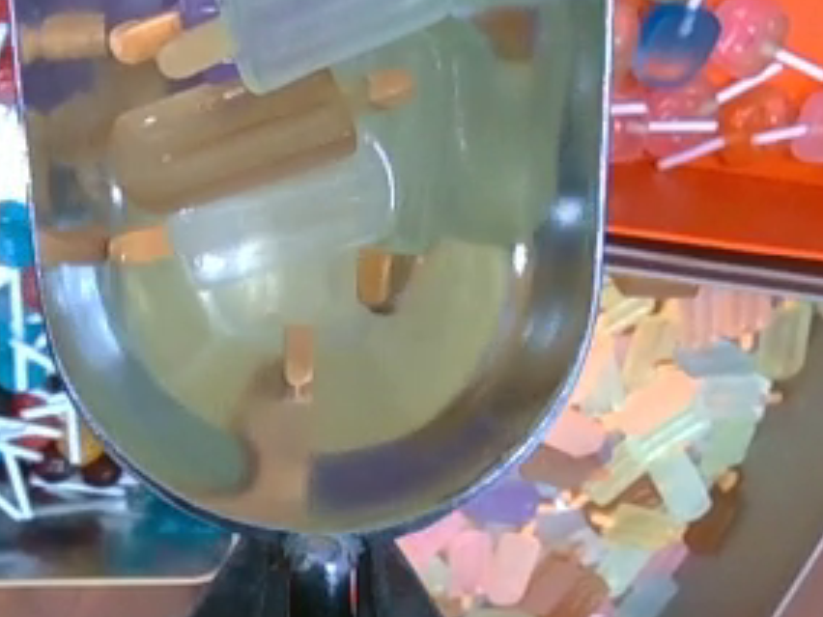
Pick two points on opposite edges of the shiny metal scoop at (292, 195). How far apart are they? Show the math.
Real span ~ 5.6 cm
Edge pixels: (33, 195), (601, 195)
Span in pixels = 601 - 33 = 568 px
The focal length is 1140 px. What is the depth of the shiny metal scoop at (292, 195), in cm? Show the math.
Depth = focal length * real span / span in pixels = 1140 * 5.6 / 568 = 11.2 cm
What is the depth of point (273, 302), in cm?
11.5
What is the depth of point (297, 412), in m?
0.12
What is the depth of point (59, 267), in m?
0.11
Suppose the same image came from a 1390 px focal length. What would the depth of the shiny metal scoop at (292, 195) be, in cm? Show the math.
Depth = focal length * real span / span in pixels = 1390 * 5.6 / 568 = 13.7 cm
